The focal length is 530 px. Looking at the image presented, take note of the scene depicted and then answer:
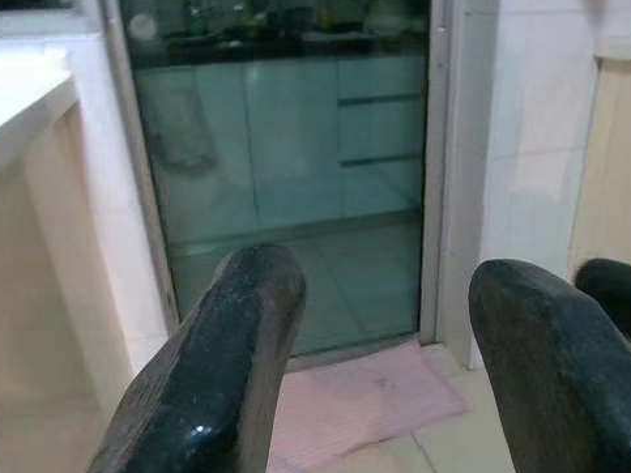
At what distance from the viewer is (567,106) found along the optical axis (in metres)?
1.10

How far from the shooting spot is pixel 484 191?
1.12 m

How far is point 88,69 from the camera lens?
84.8cm

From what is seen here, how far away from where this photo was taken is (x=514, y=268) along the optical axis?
95 millimetres

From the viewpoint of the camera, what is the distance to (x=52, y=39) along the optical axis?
0.82 metres

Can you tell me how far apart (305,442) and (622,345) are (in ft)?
3.72

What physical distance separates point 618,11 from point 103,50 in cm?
99.3

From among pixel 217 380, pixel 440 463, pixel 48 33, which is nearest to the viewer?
pixel 217 380

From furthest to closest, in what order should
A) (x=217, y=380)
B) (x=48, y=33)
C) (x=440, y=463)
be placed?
1. (x=440, y=463)
2. (x=48, y=33)
3. (x=217, y=380)

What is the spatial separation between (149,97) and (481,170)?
0.69 m

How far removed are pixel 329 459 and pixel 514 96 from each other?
2.714 feet

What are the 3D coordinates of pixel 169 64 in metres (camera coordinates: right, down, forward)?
(-0.282, -0.332, 1.032)

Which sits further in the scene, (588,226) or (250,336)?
(588,226)

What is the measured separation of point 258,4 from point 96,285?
60.4cm

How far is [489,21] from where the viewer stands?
1.00 metres

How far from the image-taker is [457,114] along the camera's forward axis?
3.724ft

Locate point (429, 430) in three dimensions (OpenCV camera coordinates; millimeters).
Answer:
(241, 411, 1118)

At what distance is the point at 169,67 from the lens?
103.4cm

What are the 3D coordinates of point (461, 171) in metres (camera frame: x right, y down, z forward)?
(0.324, -0.143, 1.159)

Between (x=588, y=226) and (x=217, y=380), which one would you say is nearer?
(x=217, y=380)

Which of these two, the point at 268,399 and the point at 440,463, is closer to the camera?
the point at 268,399

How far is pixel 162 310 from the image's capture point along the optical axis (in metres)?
1.03

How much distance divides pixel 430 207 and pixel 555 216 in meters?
0.29
